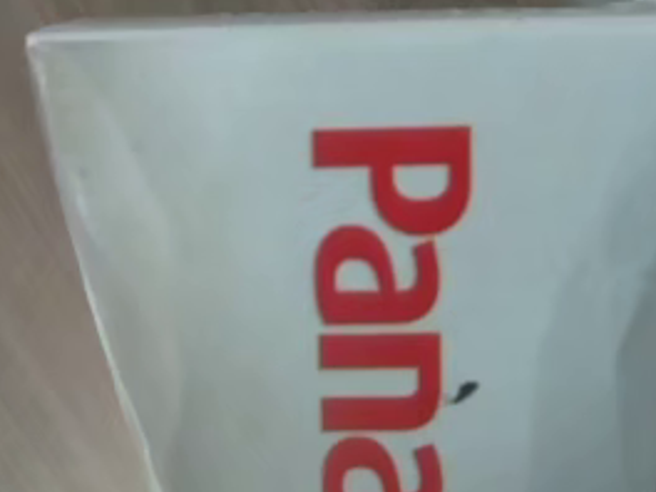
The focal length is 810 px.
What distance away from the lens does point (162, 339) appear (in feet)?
0.204

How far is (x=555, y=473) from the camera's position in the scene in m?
0.062

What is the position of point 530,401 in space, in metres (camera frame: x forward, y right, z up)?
(0.060, 0.015, -0.012)

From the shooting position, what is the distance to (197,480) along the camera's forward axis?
2.55 inches

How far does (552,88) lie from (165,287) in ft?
0.104

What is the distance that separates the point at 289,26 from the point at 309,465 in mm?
33

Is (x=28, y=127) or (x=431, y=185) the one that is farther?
(x=28, y=127)

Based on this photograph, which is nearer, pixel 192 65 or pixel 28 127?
pixel 192 65

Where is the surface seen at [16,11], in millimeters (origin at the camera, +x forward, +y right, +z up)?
(207, -80, 60)

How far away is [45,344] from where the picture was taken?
236 mm

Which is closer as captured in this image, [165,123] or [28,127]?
[165,123]

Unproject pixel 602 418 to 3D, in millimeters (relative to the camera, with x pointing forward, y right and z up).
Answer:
(62, 21, -13)

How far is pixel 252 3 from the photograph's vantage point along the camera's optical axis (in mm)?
195

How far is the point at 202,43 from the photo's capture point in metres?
0.056

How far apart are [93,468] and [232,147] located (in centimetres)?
21.2

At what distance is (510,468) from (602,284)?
0.016m

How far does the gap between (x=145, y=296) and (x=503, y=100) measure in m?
0.030

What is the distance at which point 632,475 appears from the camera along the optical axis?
0.209 ft

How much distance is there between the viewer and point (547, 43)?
5.5cm

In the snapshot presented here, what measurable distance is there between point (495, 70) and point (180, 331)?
0.099ft

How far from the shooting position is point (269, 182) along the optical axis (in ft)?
0.188
